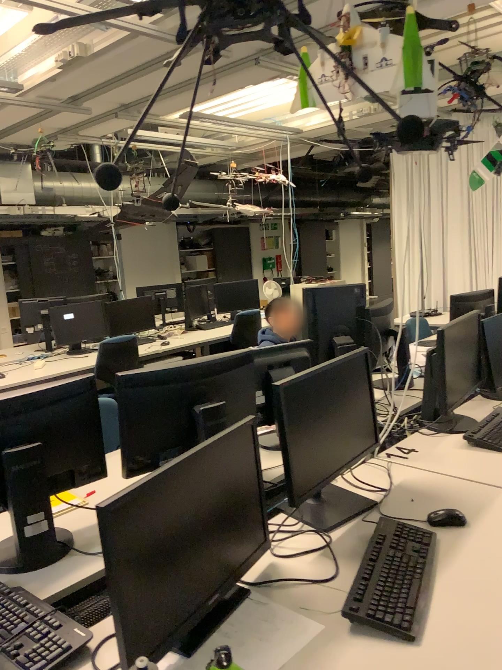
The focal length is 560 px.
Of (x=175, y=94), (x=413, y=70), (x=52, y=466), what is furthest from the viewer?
(x=175, y=94)

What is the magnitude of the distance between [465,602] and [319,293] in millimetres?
1691

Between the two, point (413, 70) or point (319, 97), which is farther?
point (319, 97)

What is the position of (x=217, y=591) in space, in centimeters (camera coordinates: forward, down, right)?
(134, 63, -8)

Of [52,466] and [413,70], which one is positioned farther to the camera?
[52,466]

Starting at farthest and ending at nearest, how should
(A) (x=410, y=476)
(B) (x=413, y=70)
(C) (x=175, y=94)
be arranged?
(C) (x=175, y=94)
(A) (x=410, y=476)
(B) (x=413, y=70)

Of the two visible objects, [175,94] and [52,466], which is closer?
[52,466]

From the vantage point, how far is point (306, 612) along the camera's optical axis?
1293 millimetres

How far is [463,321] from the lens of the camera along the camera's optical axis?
2.57 m

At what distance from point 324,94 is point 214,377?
0.99 metres

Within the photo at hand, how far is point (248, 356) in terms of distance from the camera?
2.23 meters

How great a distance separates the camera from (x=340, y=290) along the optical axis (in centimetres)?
283

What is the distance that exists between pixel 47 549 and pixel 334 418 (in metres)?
0.95

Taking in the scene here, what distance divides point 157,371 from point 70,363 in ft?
9.85

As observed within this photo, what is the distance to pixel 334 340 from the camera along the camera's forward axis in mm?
2758

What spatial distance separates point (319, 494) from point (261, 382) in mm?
641

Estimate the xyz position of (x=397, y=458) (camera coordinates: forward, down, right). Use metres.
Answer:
(2.16, 0.51, 0.57)

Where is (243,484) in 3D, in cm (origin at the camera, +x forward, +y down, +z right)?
(146, 41, -2)

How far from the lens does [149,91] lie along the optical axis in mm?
4168

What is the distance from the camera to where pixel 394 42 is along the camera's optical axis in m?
1.49

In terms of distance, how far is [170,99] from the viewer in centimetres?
450

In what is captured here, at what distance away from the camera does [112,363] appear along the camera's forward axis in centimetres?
454

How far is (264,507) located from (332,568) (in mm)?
240
